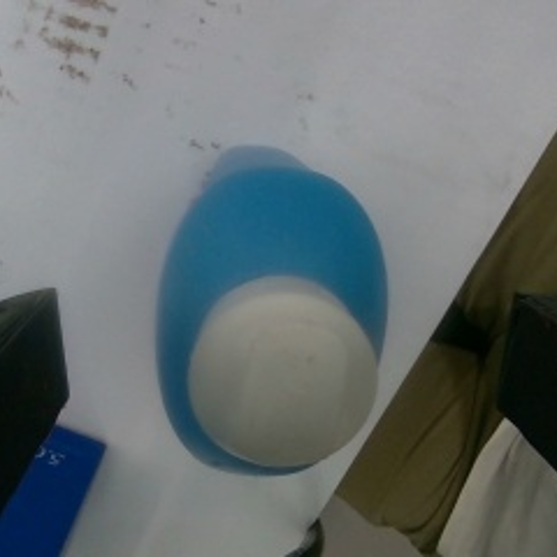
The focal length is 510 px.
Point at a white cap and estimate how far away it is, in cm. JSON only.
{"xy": [281, 365], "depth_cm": 8.1}
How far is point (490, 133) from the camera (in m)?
0.254
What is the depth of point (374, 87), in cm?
24.9
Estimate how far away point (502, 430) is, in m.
0.382
